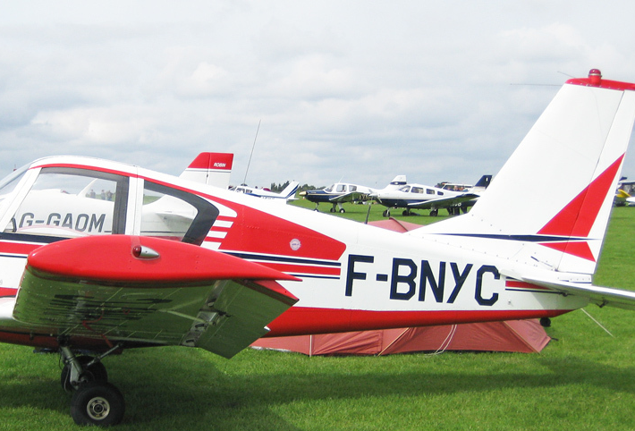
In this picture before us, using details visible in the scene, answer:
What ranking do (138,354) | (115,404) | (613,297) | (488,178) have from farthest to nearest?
(488,178) → (138,354) → (613,297) → (115,404)

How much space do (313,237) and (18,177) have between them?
2.57 metres

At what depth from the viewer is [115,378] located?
6.83m

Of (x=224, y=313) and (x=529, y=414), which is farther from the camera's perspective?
(x=529, y=414)

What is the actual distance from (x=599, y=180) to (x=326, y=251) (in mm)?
2942

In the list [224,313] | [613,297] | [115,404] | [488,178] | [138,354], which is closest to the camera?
[224,313]

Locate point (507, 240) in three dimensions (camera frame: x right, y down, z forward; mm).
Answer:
(1834, 254, 6988)

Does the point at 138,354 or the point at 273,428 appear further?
the point at 138,354

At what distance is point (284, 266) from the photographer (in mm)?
5990

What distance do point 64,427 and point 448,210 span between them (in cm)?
4687

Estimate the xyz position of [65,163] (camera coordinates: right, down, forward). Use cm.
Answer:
(-206, -43, 547)

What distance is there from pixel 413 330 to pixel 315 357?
124 centimetres

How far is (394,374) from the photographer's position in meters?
7.57

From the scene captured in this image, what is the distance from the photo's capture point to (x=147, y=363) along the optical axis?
7582 millimetres

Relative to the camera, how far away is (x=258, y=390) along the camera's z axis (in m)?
6.74

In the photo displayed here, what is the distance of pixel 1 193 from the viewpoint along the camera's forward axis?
544 cm

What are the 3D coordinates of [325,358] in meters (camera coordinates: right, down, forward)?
(0.10, 1.72, 8.23)

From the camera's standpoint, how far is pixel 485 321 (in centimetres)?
669

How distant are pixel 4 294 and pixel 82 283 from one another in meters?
2.33

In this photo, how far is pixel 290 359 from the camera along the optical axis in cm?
806

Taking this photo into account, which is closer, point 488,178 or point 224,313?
point 224,313

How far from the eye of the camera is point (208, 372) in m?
7.34

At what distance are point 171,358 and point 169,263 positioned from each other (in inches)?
194
